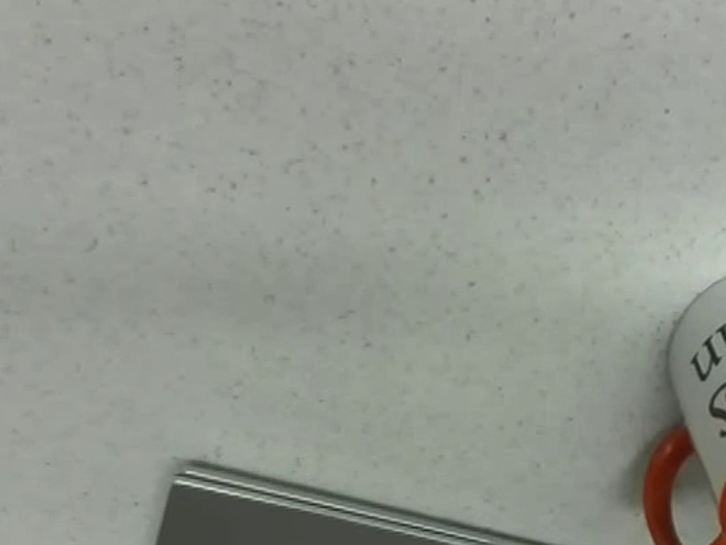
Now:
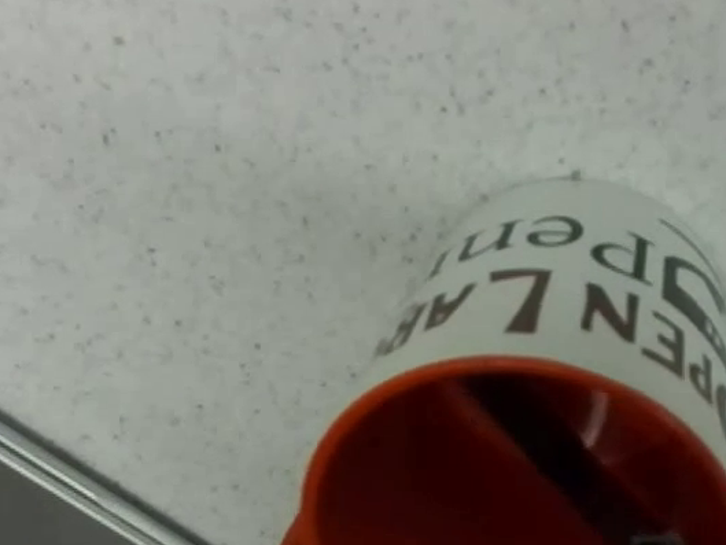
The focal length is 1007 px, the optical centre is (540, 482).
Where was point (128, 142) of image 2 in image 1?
[482, 335]
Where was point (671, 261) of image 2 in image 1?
out of view
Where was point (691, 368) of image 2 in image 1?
out of view
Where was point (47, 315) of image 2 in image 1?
[437, 445]
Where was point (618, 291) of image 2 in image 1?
out of view
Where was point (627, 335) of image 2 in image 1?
out of view
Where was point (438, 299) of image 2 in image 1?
out of view
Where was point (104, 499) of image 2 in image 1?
[491, 540]
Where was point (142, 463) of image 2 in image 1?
[503, 511]
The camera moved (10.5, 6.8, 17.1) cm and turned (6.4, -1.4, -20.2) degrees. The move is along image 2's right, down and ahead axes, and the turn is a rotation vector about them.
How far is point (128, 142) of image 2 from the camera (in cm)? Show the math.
Match in image 1: (482, 335)
Lens distortion: small
Without the rotation = (482, 335) rotated by (-6.4, 1.4, 20.2) degrees = (541, 440)
Shift in x = 541 - 128 = 413 px
Pixels from centre = 541 - 540 = 1 px
Depth = (focal length · move right - pixels from centre · move ahead) / shift = (1007 · 10.5 - 1 · 17.1) / 413 = (10573.5 - 17.1) / 413 = 10556.4 / 413 = 25.6 cm
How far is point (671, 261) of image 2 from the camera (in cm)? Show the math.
Match in image 1: out of view, so can't triangulate
Depth by eye ≈ 22.1 cm
